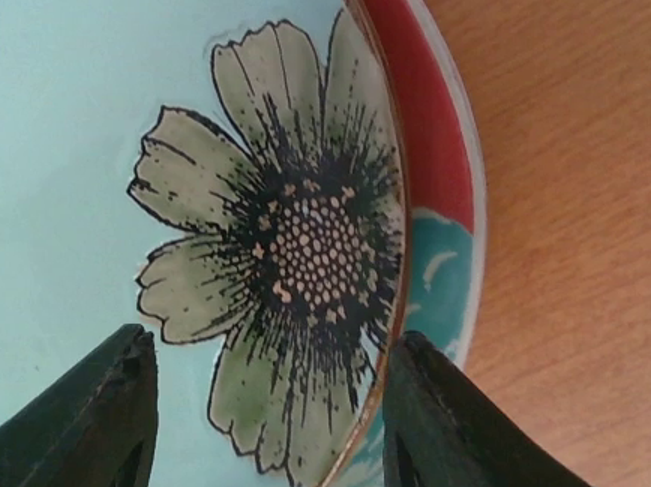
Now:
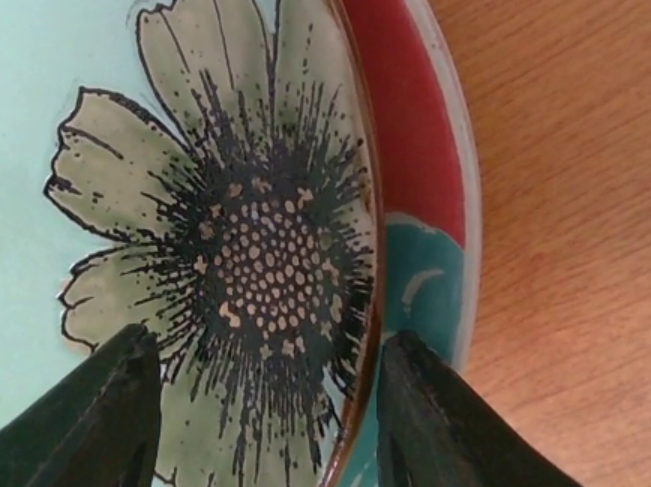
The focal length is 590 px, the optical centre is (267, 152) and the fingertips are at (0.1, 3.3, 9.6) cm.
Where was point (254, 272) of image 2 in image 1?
[303, 256]
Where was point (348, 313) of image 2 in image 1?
[382, 283]
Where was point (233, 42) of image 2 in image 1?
[291, 72]
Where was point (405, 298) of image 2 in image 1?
[426, 277]
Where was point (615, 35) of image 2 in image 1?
[596, 71]
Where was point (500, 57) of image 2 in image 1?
[504, 88]
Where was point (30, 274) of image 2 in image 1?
[112, 260]
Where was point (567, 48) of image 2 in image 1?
[558, 81]
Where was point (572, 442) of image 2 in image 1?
[564, 407]
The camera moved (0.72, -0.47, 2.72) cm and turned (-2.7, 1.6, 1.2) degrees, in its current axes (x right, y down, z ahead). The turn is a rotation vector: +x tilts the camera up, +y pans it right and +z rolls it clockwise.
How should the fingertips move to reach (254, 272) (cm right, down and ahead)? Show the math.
Same point in image 1: (303, 256)
Lens distortion: small
Corrected for the turn = (303, 256) rotated by (2.7, -1.6, -1.2) degrees = (288, 227)
Disparity in y = 227 - 272 = -45 px
Pixels from centre = 227 - 152 = 75 px
Depth = (focal length * move down - pixels from centre * move ahead) / disparity = (590 * (-0.47) - 75 * 2.72) / (-45) = (-277.3 - 204) / (-45) = -481.3 / (-45) = 10.7 cm
Right of the camera = (x - centre x) * depth / focal length = (254 - 267) * 10.7 / 590 = -0.2 cm
Down from the camera = (y - centre y) * depth / focal length = (272 - 152) * 10.7 / 590 = 2.2 cm
Offset = (right, down, depth) - fingertips = (-0.2, 2.2, 10.7) - (0.1, 3.3, 9.6) = (-0.3, -1.1, 1.1) cm
Between the fingers? no
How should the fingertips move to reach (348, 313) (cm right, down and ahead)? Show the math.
Same point in image 1: (382, 283)
Lens distortion: small
Corrected for the turn = (382, 283) rotated by (2.7, -1.6, -1.2) degrees = (366, 251)
Disparity in y = 251 - 313 = -62 px
Pixels from centre = 251 - 152 = 99 px
Depth = (focal length * move down - pixels from centre * move ahead) / disparity = (590 * (-0.47) - 99 * 2.72) / (-62) = (-277.3 - 269.28) / (-62) = -546.58 / (-62) = 8.8 cm
Right of the camera = (x - centre x) * depth / focal length = (348 - 267) * 8.8 / 590 = 1.2 cm
Down from the camera = (y - centre y) * depth / focal length = (313 - 152) * 8.8 / 590 = 2.4 cm
Offset = (right, down, depth) - fingertips = (1.2, 2.4, 8.8) - (0.1, 3.3, 9.6) = (1.1, -0.9, -0.8) cm
Between the fingers? maybe
